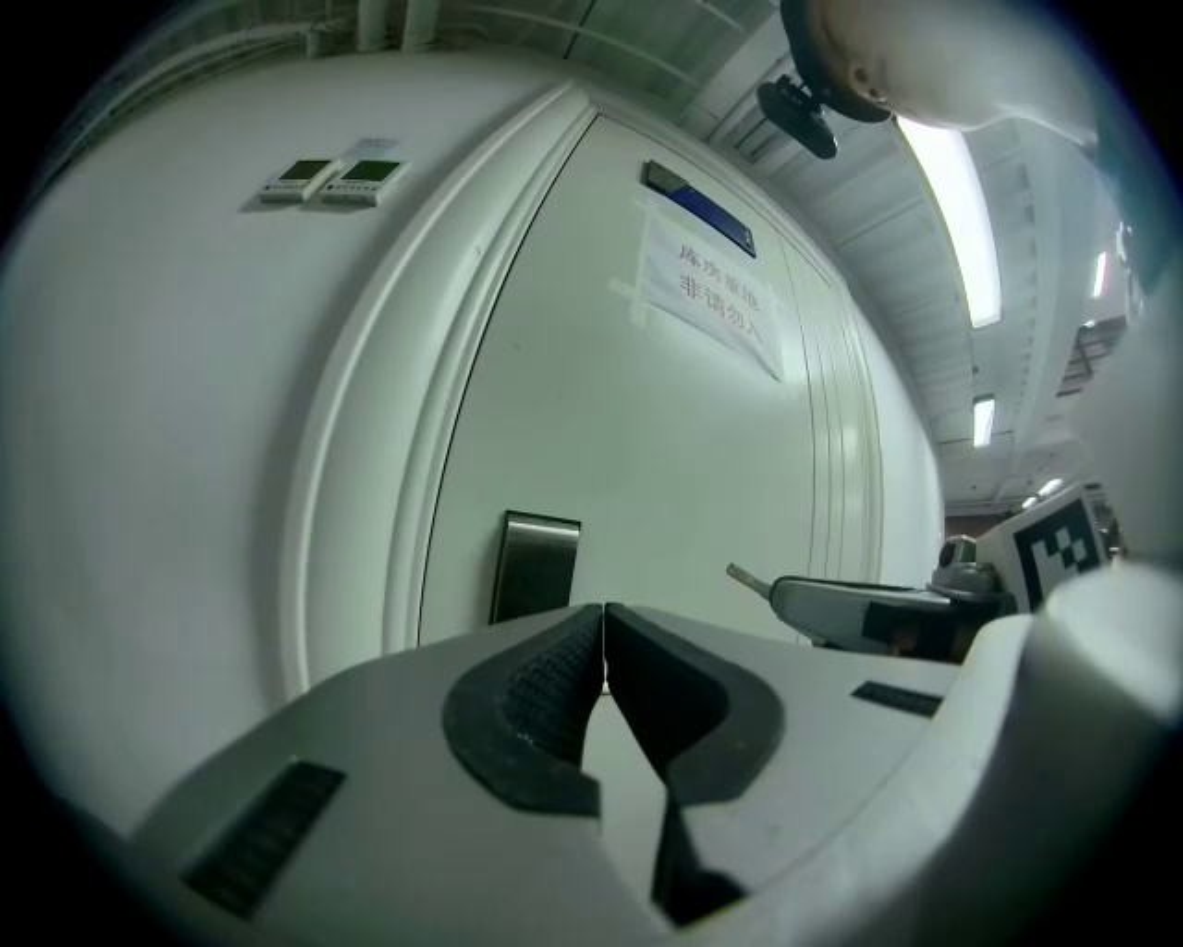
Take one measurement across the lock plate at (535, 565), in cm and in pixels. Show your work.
Real size ≈ 6.5 cm
Opposite edges: (498, 566), (573, 577)
Apparent size = sqrt((573 - 498)^2 + (577 - 566)^2) = 76 px
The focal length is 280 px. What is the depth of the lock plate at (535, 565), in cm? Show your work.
Distance = focal length * real size / apparent size = 280 * 6.5 / 76 = 23.9 cm
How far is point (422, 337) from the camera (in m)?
0.201
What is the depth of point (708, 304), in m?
0.371
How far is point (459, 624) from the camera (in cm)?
20.3
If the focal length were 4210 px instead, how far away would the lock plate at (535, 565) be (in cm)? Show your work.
Distance = focal length * real size / apparent size = 4210 * 6.5 / 76 = 360.1 cm
